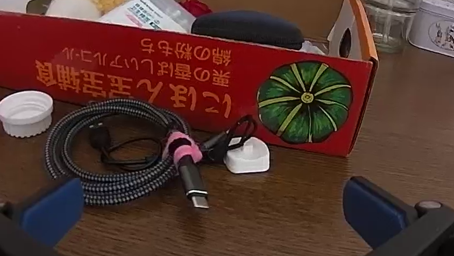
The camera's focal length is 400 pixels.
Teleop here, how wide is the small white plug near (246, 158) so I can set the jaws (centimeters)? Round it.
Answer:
3 cm.
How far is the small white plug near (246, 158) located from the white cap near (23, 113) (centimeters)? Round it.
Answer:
15 cm.
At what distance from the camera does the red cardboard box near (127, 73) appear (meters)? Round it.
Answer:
0.27 m.
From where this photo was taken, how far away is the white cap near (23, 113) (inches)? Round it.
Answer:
10 in.
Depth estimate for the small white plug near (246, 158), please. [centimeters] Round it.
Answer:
24 cm.
